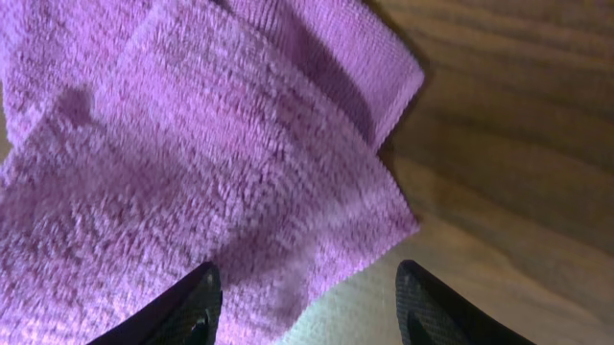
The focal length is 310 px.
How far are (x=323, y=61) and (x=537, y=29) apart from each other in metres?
0.073

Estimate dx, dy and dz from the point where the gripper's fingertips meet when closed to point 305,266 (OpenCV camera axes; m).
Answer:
(0.001, 0.006, 0.036)

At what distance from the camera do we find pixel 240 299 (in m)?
0.127

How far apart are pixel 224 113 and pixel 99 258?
7.8 cm

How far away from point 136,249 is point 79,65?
9.8 cm

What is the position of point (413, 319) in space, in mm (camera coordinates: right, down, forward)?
(29, 39, 82)

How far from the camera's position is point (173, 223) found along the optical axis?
0.129 meters

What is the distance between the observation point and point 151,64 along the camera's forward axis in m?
0.137

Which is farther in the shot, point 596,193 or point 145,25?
point 145,25

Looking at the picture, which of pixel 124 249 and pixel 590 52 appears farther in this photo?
pixel 124 249

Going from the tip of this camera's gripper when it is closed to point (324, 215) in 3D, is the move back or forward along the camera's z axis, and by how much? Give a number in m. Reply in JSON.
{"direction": "forward", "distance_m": 0.032}

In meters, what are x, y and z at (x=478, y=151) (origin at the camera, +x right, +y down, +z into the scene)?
(0.063, -0.007, 0.112)

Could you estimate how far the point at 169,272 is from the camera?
12.6 centimetres

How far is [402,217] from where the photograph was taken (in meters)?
0.123

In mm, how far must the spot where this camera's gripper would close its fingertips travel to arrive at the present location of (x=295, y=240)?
34

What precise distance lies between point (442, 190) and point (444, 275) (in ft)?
0.113

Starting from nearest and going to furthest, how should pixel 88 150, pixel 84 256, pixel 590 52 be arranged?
pixel 590 52 → pixel 84 256 → pixel 88 150

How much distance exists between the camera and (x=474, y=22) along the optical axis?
106mm

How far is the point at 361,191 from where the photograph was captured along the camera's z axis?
0.125 m

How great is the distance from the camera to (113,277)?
0.409 feet

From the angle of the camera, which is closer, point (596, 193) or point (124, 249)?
point (596, 193)

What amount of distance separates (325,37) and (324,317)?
121 mm

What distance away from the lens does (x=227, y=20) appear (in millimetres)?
126

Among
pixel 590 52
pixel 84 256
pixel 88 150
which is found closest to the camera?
pixel 590 52

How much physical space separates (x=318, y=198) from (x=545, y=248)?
0.274ft

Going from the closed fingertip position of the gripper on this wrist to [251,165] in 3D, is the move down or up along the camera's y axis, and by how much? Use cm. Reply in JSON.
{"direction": "up", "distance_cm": 3.7}

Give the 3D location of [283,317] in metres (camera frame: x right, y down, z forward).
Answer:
(-0.009, 0.063, 0.134)
